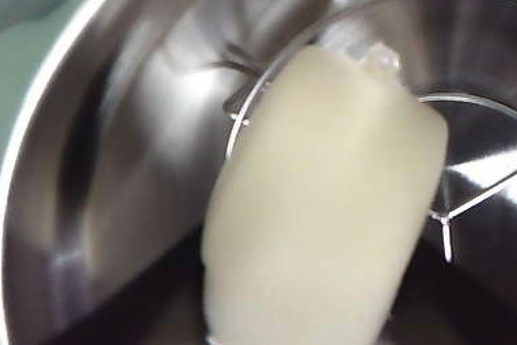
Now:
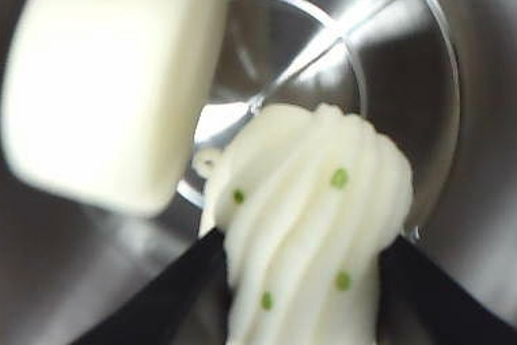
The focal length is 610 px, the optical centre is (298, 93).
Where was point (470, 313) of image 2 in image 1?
on the gripper
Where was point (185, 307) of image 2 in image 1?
on the gripper
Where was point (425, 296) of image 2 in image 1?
on the gripper
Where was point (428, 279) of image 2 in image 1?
on the gripper
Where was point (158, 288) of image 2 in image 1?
on the gripper
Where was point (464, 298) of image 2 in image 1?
on the gripper
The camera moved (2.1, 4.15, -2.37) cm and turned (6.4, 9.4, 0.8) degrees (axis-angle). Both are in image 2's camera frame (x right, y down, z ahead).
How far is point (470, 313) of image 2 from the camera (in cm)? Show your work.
Same point in image 1: it moves with the camera, so can't triangulate
Depth by eye: about 8.5 cm
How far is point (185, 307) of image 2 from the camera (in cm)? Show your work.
Same point in image 1: it moves with the camera, so can't triangulate
Depth by eye: about 8.8 cm
